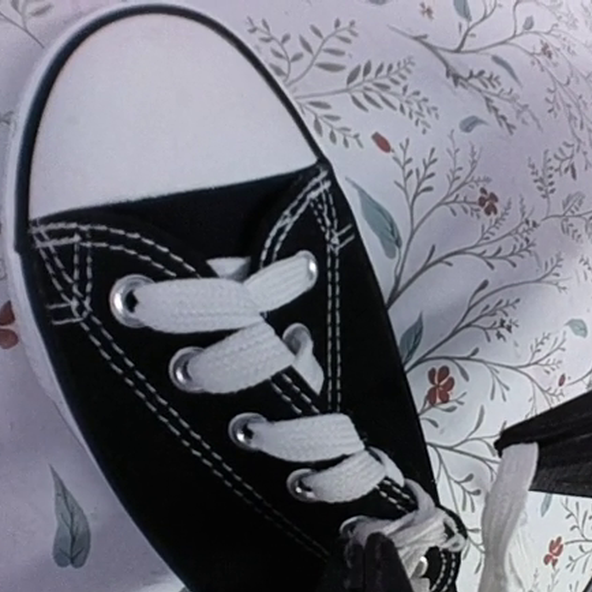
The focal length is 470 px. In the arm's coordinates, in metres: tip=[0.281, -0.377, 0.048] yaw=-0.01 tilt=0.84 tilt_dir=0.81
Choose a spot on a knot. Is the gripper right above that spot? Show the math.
Knot: pixel (408, 536)
Spot straight below the gripper: (275, 511)
Offset right in the image ≈ 0.006 m
Offset up in the image ≈ 0.005 m (measured in the arm's xy plane; from this camera angle, the point appears below the landing spot)
Image right, in the arm's axes = (cos(yaw), sin(yaw)) = (cos(-0.01), sin(-0.01)) = (1.000, -0.010)
Image up, in the arm's axes = (-sin(yaw), cos(yaw)) = (0.010, 1.000)
Move = offset right × image right + offset up × image up = 0.006 × (1.000, -0.010) + 0.005 × (0.010, 1.000) = (0.006, 0.005) m
Target = tip + move = (0.281, -0.377) + (0.006, 0.005) = (0.287, -0.372) m
Length of the move = √(0.006² + 0.005²) = 0.008 m
Lined up (within 0.02 m)? 0.008 < 0.02, so yes
